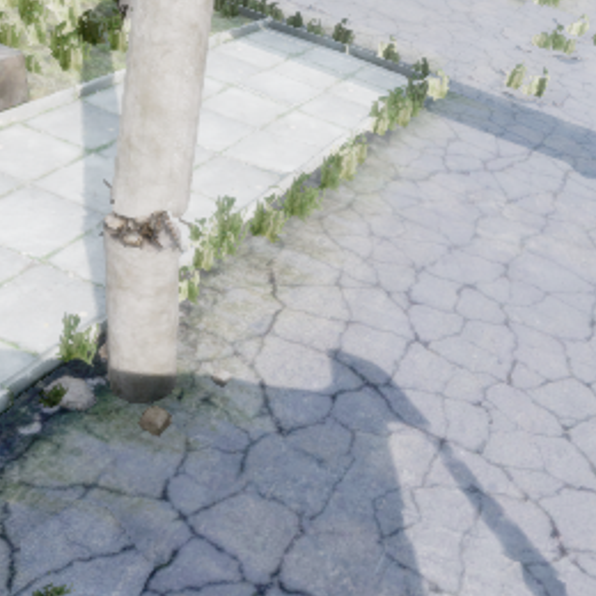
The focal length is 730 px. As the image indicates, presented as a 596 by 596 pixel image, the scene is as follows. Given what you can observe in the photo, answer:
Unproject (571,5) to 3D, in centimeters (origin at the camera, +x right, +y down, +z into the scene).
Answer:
(787, -834, 2019)

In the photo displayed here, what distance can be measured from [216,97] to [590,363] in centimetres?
660

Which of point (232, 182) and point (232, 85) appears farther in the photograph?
point (232, 85)

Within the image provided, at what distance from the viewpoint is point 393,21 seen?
15.6 metres

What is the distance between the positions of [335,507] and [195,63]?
3149 millimetres

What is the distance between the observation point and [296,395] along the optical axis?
247 inches

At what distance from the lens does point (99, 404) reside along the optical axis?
5995 mm

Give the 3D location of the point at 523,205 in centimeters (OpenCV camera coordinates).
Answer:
(313, -127, 973)

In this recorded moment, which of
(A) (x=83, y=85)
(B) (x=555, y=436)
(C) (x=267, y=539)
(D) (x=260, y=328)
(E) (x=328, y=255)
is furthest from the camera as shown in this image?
(A) (x=83, y=85)

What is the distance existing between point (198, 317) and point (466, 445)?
269 centimetres

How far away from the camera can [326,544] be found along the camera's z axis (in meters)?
5.11

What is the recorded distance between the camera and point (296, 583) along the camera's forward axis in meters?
4.86

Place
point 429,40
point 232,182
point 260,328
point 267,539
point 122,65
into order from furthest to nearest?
point 429,40 → point 122,65 → point 232,182 → point 260,328 → point 267,539

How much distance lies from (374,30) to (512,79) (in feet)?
10.0

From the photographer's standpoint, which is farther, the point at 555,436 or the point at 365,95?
the point at 365,95

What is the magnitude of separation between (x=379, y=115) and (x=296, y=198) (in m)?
2.90

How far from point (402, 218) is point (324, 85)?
3980 millimetres

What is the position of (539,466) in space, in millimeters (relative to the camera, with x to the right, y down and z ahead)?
(2055, 1434, 5876)

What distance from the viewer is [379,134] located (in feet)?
35.6

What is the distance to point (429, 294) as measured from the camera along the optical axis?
7.72 meters

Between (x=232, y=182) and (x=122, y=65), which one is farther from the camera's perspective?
(x=122, y=65)

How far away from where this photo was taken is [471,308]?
25.0 feet

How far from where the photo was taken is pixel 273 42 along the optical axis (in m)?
13.2
